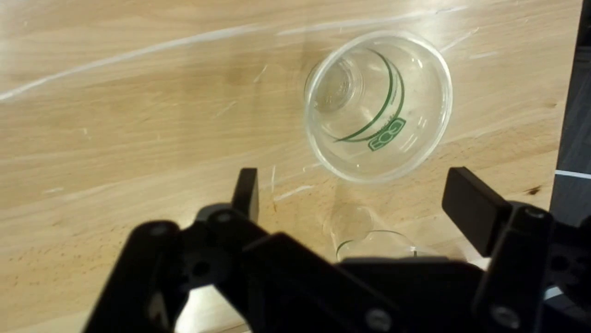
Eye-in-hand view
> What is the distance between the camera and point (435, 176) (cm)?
34.8 centimetres
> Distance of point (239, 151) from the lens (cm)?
30.2 centimetres
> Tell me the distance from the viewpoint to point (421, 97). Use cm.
31.3 centimetres
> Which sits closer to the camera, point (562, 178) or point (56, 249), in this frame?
point (56, 249)
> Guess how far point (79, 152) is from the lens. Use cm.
27.8 centimetres
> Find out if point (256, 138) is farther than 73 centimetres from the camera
nope
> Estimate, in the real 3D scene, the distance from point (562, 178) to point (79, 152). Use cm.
189.3 centimetres
